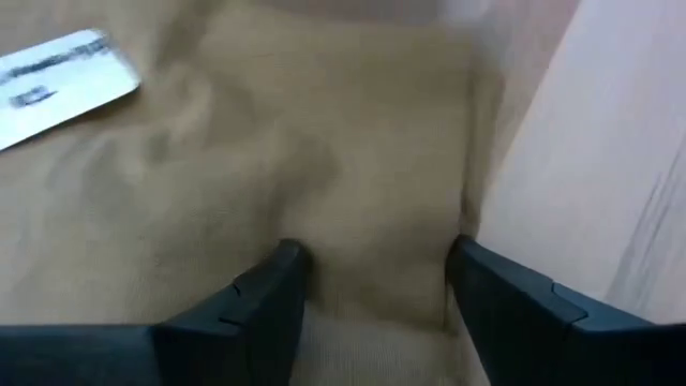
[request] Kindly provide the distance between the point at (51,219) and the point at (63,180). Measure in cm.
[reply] Around 1.2 centimeters
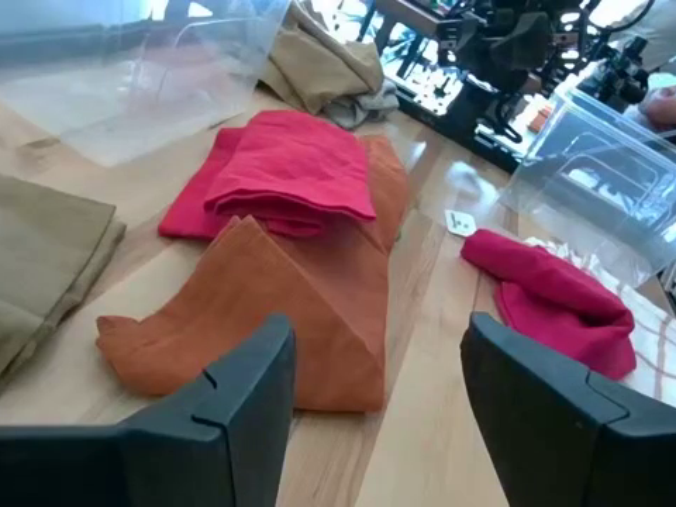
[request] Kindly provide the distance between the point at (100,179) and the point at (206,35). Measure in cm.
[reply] Around 13.9 centimeters
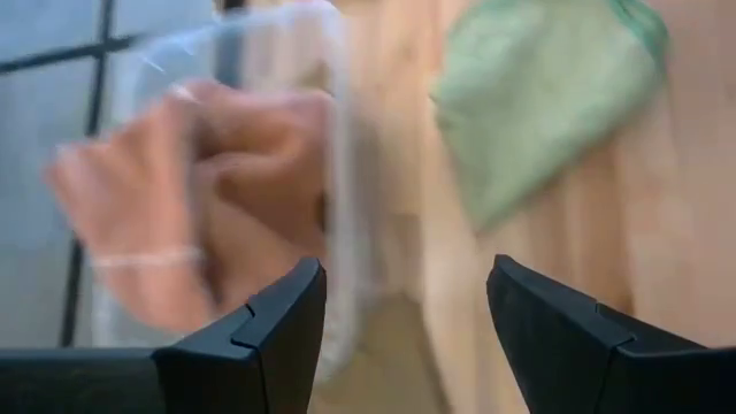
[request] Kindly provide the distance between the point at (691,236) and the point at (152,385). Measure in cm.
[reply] Around 39.1 centimeters
